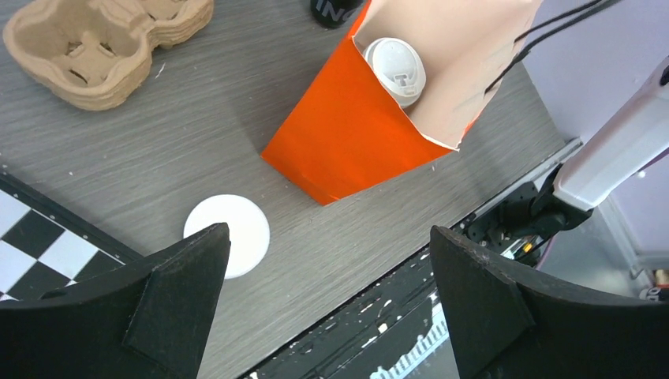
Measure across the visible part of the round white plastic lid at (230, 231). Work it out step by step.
Actual size ≈ 9.1 cm
Edges: (201, 202), (259, 260)
Size in pixels = √((259 − 201)² + (260 − 202)²) = 82 px
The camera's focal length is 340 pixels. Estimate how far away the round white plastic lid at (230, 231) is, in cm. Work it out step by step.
Distance from the camera = focal length × actual size ÷ size in pixels = 340 × 9.1 ÷ 82 = 37.7 cm
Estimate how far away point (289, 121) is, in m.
0.34
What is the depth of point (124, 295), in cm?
7.6
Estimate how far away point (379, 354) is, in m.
0.46
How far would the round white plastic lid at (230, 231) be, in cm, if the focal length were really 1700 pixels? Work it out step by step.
Distance from the camera = focal length × actual size ÷ size in pixels = 1700 × 9.1 ÷ 82 = 188.7 cm
